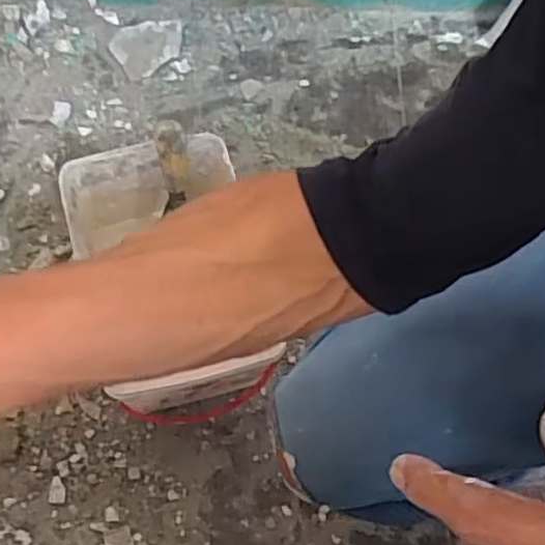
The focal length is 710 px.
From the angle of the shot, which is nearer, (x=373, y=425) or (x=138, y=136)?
(x=373, y=425)

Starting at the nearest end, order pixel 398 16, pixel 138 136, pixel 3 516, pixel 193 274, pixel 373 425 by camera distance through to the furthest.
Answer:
pixel 193 274 → pixel 373 425 → pixel 3 516 → pixel 138 136 → pixel 398 16

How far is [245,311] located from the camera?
374 mm

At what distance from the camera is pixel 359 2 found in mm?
950

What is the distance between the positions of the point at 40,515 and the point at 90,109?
47.6 cm

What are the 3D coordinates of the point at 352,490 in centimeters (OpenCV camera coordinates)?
(5.6, 15.5, 49.9)

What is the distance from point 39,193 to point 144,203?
0.132 metres

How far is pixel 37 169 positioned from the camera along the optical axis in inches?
32.45

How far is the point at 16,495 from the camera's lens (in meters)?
0.673

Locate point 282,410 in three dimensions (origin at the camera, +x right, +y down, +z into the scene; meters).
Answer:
(0.007, 0.101, 0.512)

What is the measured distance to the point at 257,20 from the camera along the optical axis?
943 mm

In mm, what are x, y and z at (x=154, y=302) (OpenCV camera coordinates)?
(-59, 15, 354)

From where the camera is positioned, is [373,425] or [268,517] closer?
[373,425]

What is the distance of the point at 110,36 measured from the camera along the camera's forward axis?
91.4 cm

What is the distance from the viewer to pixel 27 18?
909 mm

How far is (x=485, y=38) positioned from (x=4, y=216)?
2.133 ft

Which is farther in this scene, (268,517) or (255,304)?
(268,517)

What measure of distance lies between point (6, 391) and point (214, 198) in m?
0.148

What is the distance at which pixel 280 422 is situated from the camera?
51.1cm

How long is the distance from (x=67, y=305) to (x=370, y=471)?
0.254 metres

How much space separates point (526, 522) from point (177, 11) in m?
0.835

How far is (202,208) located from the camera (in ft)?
1.270

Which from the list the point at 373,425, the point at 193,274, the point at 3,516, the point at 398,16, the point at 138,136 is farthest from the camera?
the point at 398,16
